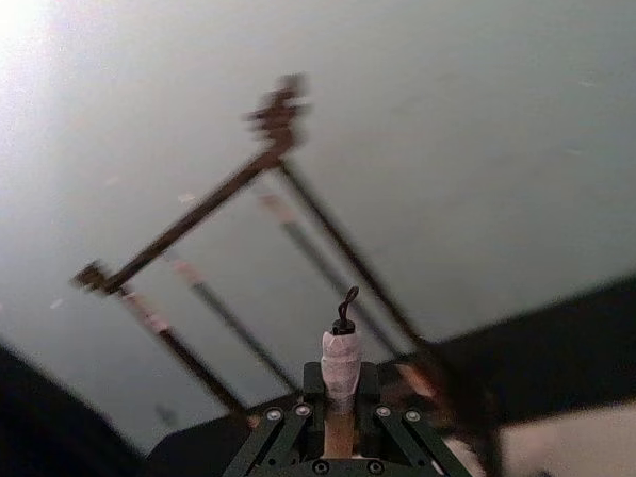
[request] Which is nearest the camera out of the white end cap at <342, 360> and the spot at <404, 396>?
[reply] The white end cap at <342, 360>
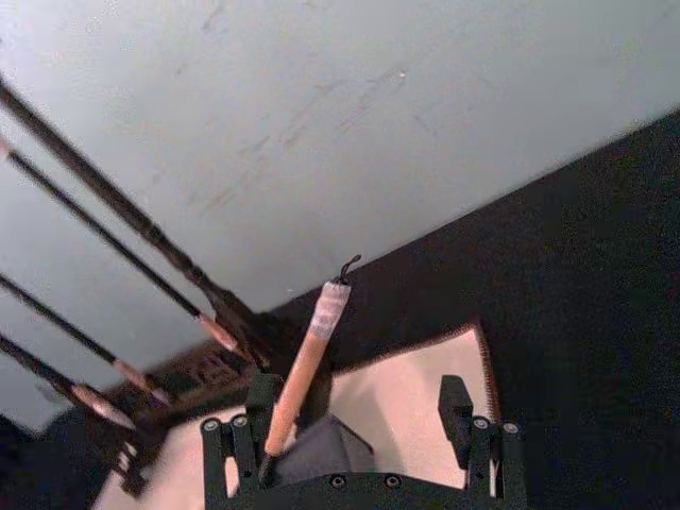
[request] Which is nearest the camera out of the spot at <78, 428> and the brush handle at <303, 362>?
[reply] The brush handle at <303, 362>
